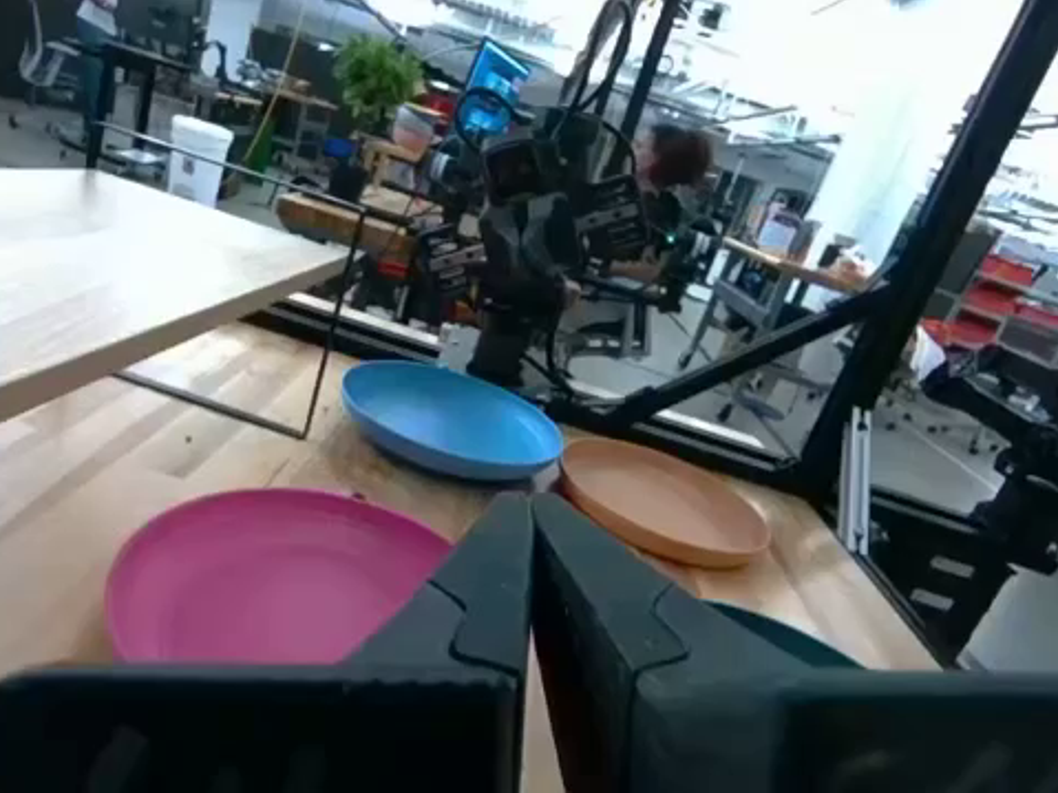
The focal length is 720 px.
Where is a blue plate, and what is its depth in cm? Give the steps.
Position in the image: (434, 416)
Opposite edges: (342, 390), (558, 456)
Size in the image = sqrt((558 - 342)^2 + (456 - 390)^2) = 226 px
Actual size ≈ 18.8 cm
Distance = focal length * actual size / size in the image = 720 * 18.8 / 226 = 59.9 cm
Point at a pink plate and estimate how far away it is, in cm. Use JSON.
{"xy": [261, 575], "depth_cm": 38.4}
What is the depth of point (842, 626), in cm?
52.7
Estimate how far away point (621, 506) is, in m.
0.605
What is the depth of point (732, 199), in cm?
415.0
